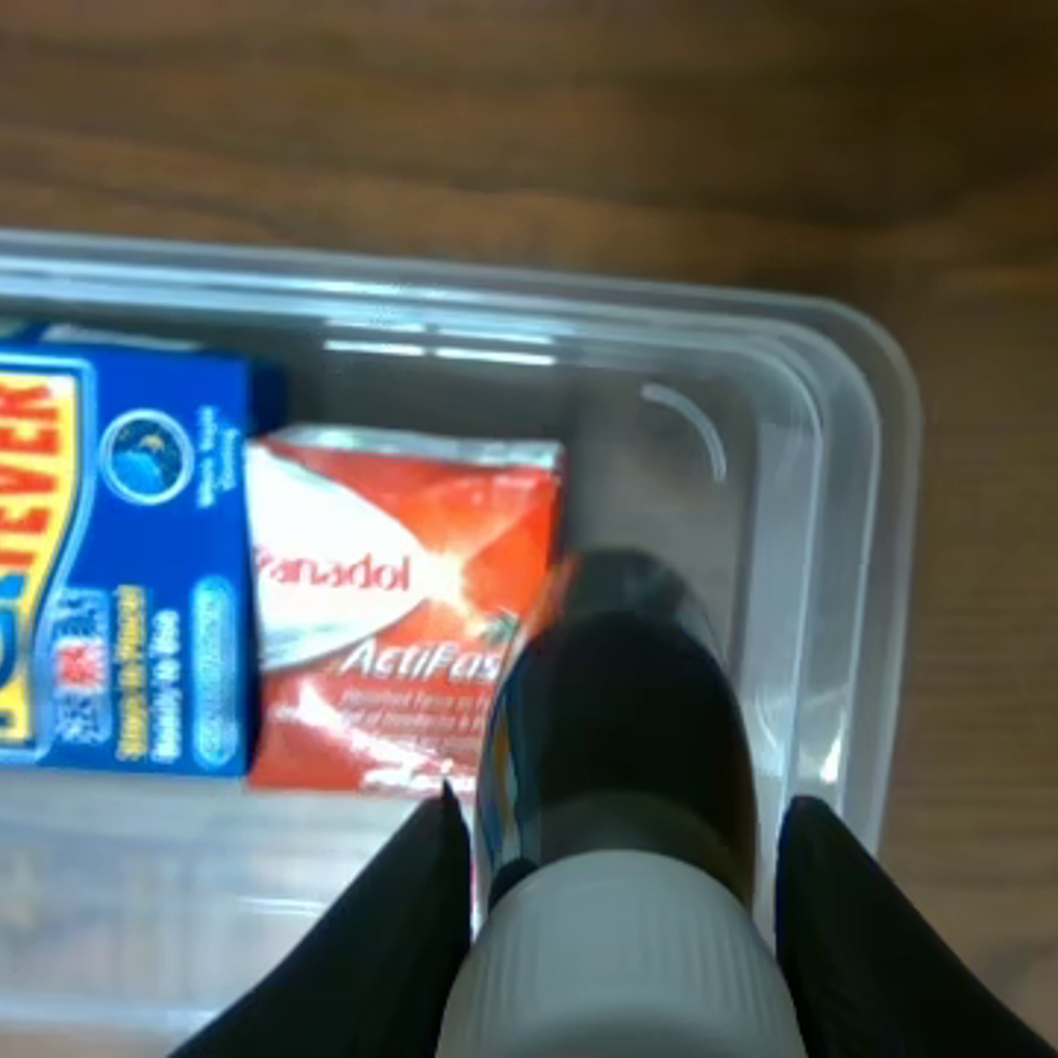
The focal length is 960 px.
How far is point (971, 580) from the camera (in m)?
0.257
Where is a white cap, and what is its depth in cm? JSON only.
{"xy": [618, 968], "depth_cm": 6.9}
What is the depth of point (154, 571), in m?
0.226
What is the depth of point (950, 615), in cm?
25.8
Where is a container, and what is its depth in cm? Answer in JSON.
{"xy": [30, 897], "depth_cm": 26.7}
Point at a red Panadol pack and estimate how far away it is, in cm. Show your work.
Location: (404, 518)
Opposite edges: (390, 789), (405, 433)
Apparent span = √((405 − 390)² + (789 − 433)²) = 356 px
Physical span ≈ 8.6 cm
Depth = focal length × physical span / apparent span = 960 × 8.6 / 356 = 23.2 cm
